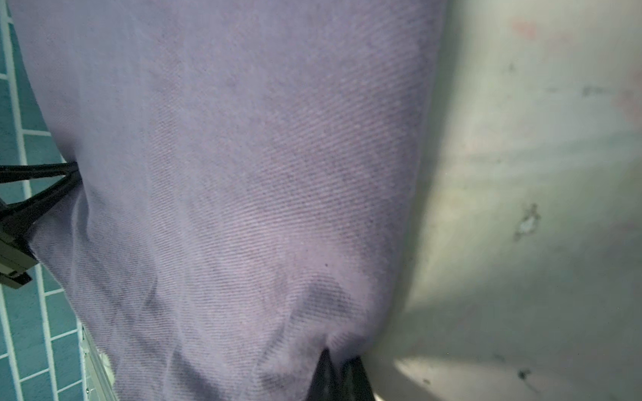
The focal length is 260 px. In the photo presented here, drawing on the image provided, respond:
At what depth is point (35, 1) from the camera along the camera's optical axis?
17.7 centimetres

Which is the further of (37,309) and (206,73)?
(37,309)

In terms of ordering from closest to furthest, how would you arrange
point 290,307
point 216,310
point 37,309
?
point 290,307
point 216,310
point 37,309

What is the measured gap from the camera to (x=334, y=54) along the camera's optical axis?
0.209ft

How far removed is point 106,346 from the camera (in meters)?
0.17

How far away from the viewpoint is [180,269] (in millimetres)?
129

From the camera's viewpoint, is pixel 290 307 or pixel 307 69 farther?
pixel 290 307

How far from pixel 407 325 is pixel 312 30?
0.08 m

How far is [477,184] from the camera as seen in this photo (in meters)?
0.06

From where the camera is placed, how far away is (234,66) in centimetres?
8.4

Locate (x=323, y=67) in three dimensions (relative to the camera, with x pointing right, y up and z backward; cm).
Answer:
(0.1, 3.1, -6.5)

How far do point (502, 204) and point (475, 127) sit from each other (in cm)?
1.9

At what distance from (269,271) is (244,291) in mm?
17

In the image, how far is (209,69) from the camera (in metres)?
0.09

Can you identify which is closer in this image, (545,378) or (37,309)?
(545,378)

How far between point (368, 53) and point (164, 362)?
170 mm

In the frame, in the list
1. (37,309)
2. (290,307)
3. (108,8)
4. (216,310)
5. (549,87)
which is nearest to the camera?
(549,87)

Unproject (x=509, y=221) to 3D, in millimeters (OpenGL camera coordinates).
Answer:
(46, -5, -60)

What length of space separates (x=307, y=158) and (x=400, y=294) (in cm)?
4.9

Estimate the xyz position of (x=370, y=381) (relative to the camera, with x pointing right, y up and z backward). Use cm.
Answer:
(1.8, -6.2, -9.0)

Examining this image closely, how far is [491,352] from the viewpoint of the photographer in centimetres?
6.5

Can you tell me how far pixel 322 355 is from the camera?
8.7cm

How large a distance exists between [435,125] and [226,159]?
0.07 m
